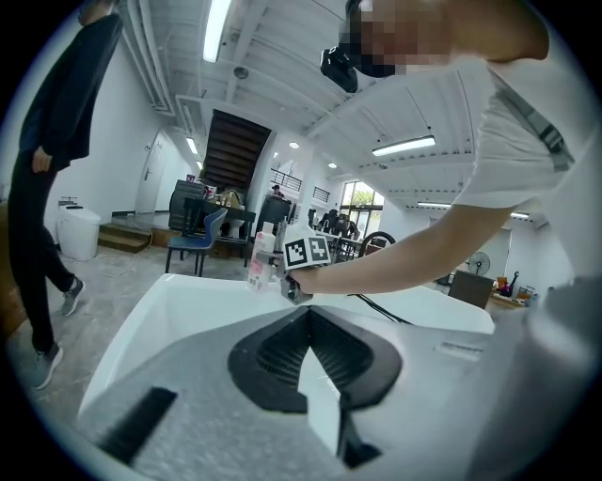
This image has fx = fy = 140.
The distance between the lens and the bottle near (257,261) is 41 centimeters.
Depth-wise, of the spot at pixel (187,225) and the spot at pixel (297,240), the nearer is the spot at pixel (297,240).
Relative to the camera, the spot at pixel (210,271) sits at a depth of 162 centimeters.
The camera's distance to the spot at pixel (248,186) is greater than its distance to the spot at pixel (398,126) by 213 centimeters.
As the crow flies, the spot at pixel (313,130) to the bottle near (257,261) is 301 centimeters.
